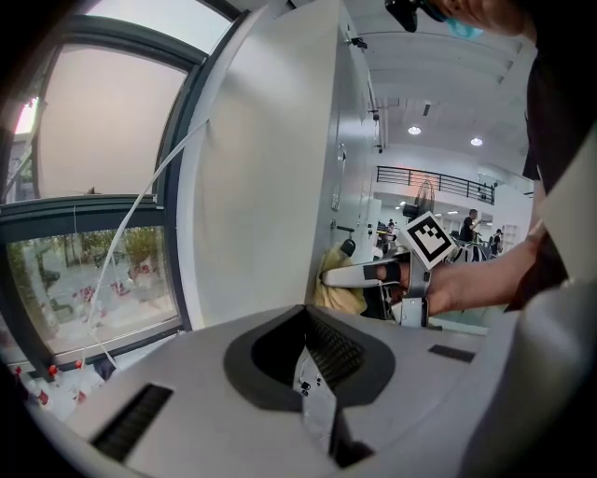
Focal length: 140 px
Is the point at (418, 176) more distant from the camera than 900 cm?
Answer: No
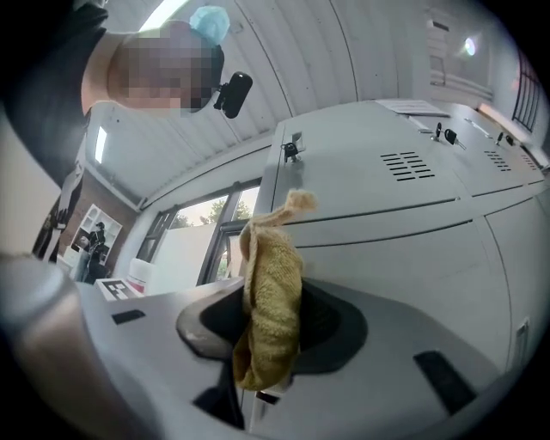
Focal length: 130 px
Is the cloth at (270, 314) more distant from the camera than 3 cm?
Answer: Yes
